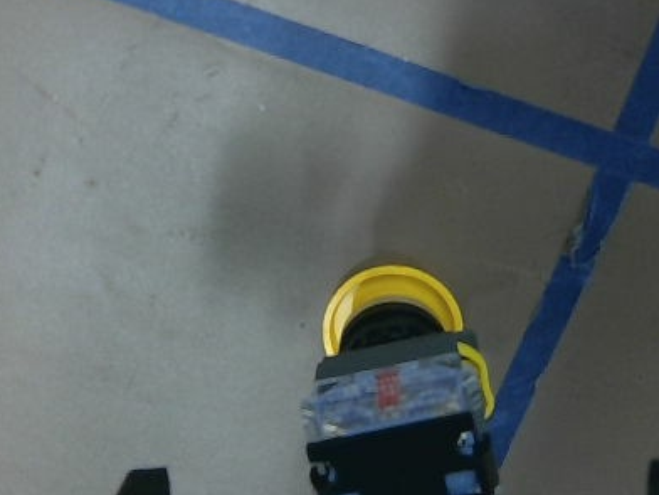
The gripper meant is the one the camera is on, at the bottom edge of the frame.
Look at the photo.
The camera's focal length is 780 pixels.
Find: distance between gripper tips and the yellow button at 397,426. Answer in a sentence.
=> Distance from the claw tips to the yellow button at 397,426 is estimated at 0.8 in.
